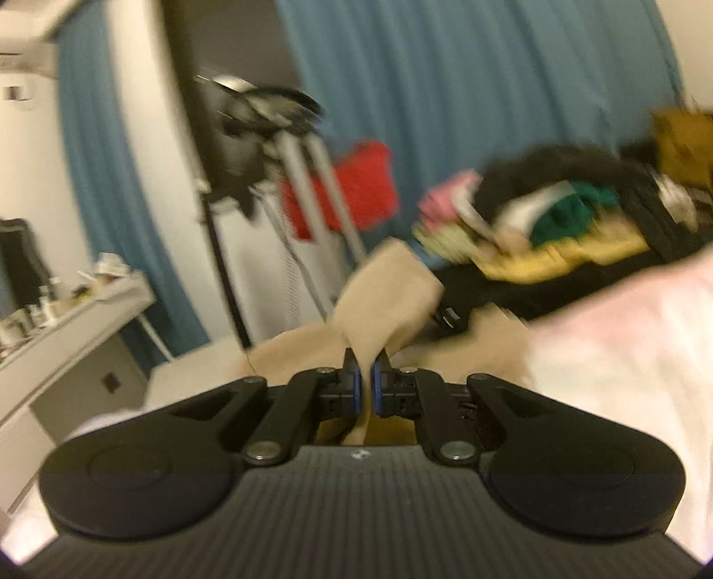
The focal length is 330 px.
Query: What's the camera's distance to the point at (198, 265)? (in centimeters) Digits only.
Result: 142.1
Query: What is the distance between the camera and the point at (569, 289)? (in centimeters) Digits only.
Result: 59.6
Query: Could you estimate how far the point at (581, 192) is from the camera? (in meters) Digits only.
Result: 0.663
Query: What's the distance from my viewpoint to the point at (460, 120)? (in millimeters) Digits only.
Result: 1041
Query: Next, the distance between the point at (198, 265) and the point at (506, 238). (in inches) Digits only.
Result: 51.4
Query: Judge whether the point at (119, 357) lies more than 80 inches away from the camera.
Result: no
